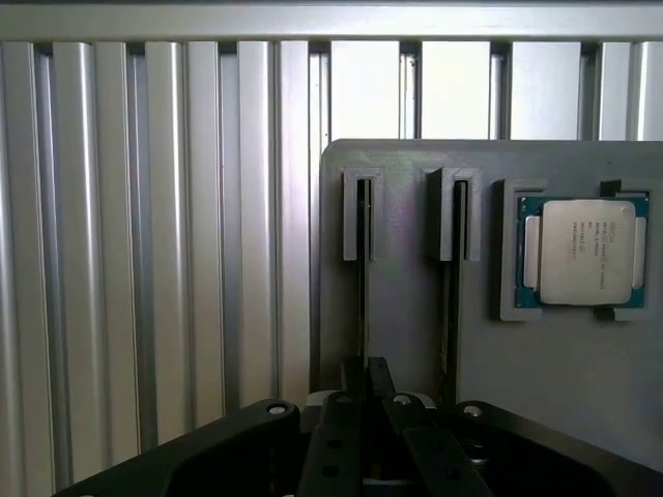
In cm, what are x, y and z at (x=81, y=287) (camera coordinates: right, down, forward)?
(-11.2, 1.5, 18.2)

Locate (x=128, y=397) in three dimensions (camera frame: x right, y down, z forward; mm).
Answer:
(-92, 66, 185)

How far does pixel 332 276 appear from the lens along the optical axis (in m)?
0.177

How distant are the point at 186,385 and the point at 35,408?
0.071 metres

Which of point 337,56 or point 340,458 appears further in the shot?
point 337,56

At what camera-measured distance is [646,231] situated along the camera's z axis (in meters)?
0.163

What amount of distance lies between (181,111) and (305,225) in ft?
0.245

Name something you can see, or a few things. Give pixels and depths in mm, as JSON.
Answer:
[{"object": "ram", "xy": [364, 268], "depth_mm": 162}, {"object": "grey holder", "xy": [408, 330], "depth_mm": 176}, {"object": "processor chip", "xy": [586, 252], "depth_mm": 160}]

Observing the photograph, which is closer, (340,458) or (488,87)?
(340,458)

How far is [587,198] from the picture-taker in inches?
6.32

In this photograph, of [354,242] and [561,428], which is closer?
[354,242]

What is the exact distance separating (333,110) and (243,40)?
50 mm

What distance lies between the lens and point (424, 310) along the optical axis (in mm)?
175

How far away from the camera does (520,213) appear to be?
0.531ft

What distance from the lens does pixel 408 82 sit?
7.12 inches

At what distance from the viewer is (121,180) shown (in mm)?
180

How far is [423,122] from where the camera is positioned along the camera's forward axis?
17.9cm

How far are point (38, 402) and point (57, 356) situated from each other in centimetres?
2.2
